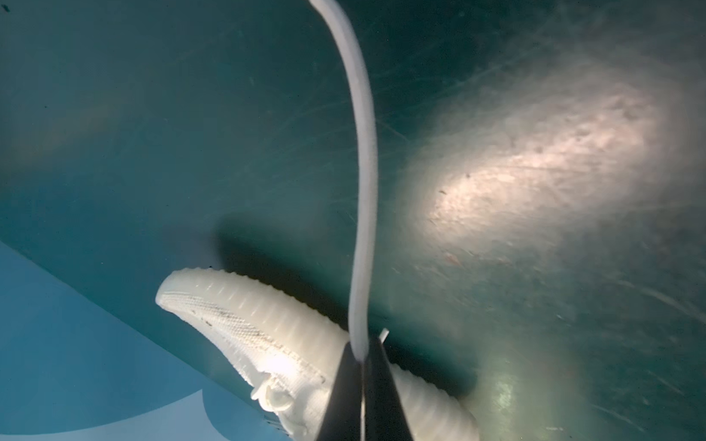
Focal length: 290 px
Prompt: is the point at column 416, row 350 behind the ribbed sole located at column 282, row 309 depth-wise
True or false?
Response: true

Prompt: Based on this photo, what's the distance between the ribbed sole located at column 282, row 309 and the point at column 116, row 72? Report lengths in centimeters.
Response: 13.4cm

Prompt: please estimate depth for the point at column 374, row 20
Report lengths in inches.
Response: 3.0in

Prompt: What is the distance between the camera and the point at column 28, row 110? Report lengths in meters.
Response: 0.177m

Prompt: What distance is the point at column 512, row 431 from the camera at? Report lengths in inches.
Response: 9.2in

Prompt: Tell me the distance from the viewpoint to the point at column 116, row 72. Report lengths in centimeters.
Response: 12.6cm

